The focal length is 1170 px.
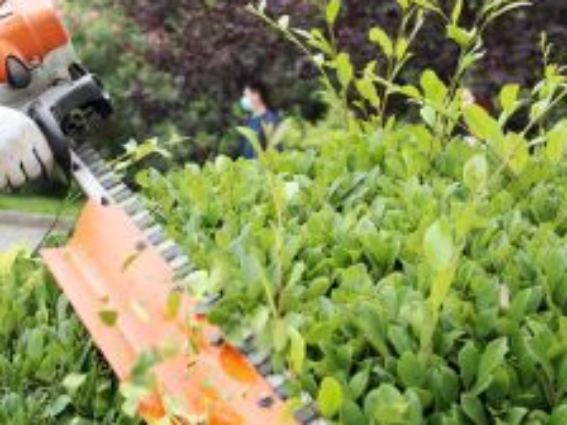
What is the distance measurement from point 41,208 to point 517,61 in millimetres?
10716

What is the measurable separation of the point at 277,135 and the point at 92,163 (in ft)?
1.68

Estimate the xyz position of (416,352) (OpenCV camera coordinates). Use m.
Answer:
(0.18, 0.19, 1.66)

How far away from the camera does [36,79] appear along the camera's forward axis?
2.20 meters

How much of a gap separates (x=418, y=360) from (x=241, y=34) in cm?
899

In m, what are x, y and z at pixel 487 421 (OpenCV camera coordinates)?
(0.27, 0.28, 1.62)

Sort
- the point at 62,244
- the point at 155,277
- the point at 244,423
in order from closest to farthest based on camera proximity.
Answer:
the point at 244,423 < the point at 155,277 < the point at 62,244

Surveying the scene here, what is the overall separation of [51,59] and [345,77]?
582mm

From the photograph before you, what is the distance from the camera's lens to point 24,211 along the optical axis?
55.2ft

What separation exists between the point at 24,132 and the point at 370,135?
36.8 inches

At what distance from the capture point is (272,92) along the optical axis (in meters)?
13.7

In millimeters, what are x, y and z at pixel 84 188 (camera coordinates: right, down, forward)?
(-351, -42, 2038)

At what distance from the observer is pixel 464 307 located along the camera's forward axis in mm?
1697

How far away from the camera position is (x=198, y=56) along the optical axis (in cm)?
1147

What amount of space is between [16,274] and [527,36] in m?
6.27

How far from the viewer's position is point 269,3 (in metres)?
9.57

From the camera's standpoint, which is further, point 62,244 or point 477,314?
point 62,244

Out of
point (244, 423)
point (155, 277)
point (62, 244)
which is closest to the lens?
point (244, 423)

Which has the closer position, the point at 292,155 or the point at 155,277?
the point at 155,277

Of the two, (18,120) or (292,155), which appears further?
(292,155)

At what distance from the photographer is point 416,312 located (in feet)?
5.33

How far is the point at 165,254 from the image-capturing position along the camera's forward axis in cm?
187

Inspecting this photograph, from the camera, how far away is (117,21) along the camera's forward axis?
1585 cm
